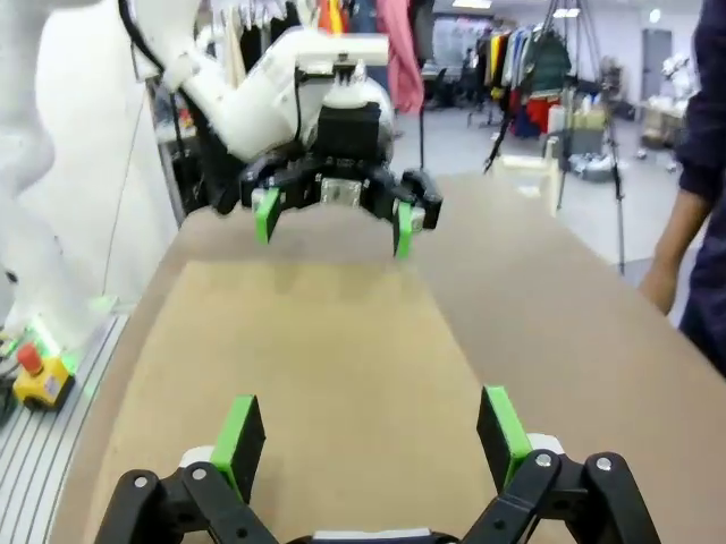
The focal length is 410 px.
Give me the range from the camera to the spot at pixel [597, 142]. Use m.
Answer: 3.248 m
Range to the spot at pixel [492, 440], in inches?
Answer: 4.7 in
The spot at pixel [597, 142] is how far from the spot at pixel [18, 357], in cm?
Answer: 413.3 cm
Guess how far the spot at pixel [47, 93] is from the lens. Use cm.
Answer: 115.6 cm
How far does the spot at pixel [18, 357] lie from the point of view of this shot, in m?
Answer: 0.447 m
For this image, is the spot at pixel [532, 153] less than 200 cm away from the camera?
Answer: Nope
